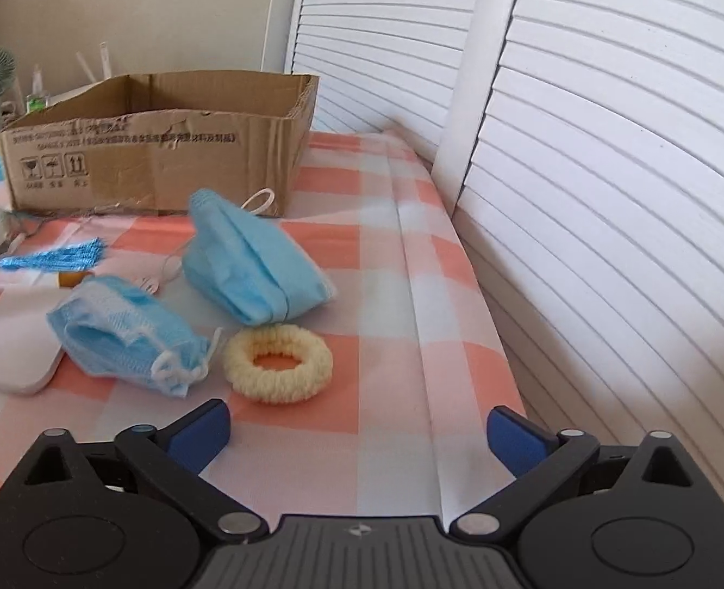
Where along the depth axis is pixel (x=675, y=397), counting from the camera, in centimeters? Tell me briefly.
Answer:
Along the camera's viewing axis, pixel (x=675, y=397) is 20.4 centimeters out.
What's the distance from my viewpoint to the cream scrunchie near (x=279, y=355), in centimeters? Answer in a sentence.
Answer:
Seen from the camera, the cream scrunchie near (x=279, y=355) lies at a depth of 18.1 centimeters.
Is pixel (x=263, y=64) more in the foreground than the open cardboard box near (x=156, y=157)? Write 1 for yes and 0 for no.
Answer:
0
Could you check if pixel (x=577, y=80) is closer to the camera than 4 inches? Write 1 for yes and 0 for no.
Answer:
0
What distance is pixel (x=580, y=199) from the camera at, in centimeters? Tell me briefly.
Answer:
Pixel (x=580, y=199) is at a depth of 26.4 centimeters.
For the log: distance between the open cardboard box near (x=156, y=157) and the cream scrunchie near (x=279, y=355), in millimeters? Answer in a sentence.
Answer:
Between the open cardboard box near (x=156, y=157) and the cream scrunchie near (x=279, y=355), the distance is 171 millimeters.
